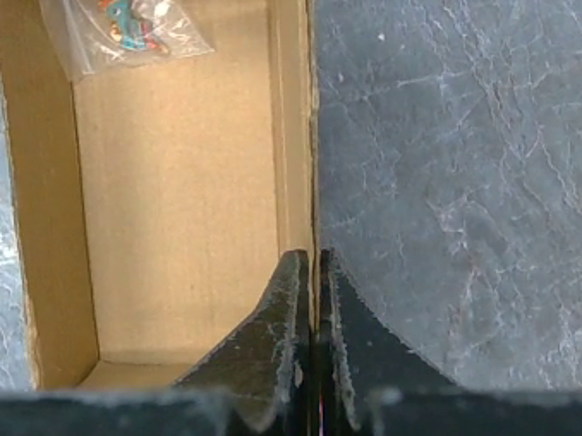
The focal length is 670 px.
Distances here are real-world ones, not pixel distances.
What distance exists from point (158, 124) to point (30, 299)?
87 mm

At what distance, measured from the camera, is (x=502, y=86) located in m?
0.313

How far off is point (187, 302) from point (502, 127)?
0.169 m

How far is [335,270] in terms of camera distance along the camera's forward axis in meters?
0.130

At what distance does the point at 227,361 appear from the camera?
8.9 centimetres

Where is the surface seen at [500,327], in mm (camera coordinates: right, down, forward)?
(106, 55, 338)

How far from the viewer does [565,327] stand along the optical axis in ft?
1.123

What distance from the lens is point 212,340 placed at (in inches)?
12.26

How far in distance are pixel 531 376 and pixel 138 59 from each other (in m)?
0.248

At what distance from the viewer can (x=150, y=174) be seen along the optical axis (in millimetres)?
292

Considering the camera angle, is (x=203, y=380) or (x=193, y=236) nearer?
(x=203, y=380)

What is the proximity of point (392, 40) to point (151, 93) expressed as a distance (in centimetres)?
11.0

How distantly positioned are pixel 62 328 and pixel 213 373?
0.690 ft

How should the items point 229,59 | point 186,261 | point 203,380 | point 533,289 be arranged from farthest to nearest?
point 533,289
point 186,261
point 229,59
point 203,380

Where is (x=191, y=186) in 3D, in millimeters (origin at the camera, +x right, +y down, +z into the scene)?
(-43, -14, 294)

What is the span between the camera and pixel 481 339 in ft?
1.107

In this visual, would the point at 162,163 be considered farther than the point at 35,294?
Yes

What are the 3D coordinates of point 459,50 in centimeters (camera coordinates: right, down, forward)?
(7.9, -7.8, 30.7)

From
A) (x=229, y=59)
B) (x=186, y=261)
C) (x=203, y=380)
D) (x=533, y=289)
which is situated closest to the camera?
(x=203, y=380)

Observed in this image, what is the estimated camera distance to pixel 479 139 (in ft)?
1.039

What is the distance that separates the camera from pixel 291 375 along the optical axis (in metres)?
0.085

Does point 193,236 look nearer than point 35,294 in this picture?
No

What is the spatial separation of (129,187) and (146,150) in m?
0.018
